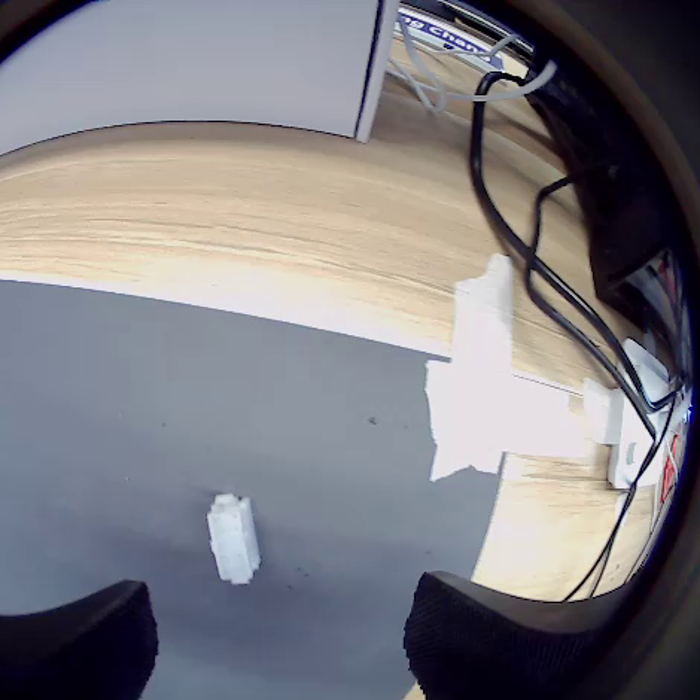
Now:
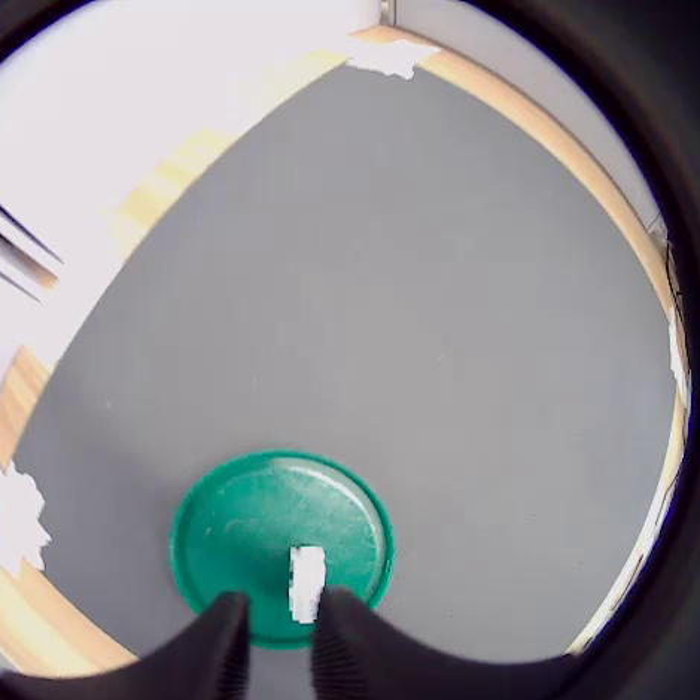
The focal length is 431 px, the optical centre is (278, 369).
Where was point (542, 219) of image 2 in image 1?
out of view
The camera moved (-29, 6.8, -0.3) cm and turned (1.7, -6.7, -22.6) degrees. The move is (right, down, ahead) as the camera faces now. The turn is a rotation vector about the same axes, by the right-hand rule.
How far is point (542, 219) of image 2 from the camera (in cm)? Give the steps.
In image 1: out of view, so can't triangulate
Estimated depth ≈ 16.5 cm
